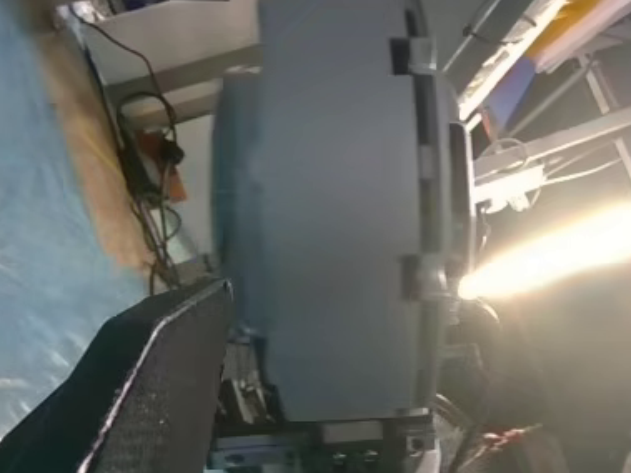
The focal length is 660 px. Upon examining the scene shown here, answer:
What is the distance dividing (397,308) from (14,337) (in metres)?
0.26

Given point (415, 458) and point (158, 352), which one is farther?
point (415, 458)

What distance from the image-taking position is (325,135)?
0.370 ft

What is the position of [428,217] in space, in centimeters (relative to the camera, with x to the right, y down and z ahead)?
(2.0, -0.3, 11.4)

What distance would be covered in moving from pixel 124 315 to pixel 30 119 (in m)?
0.50

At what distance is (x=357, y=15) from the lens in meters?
0.12

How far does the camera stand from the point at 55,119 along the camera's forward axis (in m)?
0.62

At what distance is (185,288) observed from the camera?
0.10m

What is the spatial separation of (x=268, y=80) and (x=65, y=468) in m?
0.07

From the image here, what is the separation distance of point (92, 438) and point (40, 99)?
0.57 metres

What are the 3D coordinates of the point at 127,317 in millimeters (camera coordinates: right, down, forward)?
(-22, 10, 81)

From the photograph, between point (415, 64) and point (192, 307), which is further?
point (415, 64)

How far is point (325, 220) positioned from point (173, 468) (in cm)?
5.0

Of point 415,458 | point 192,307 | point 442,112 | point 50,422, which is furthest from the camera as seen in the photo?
point 415,458

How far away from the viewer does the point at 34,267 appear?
0.40 metres

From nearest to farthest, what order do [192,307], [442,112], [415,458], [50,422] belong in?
1. [50,422]
2. [192,307]
3. [442,112]
4. [415,458]

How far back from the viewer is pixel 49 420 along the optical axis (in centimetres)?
6.7

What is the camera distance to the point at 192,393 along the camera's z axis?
8.9cm

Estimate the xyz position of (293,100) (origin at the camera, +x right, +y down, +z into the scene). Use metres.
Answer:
(-0.003, -0.023, 0.114)

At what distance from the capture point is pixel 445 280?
118mm

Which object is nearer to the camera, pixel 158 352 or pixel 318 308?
pixel 158 352

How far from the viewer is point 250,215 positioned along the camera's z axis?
11.6 cm
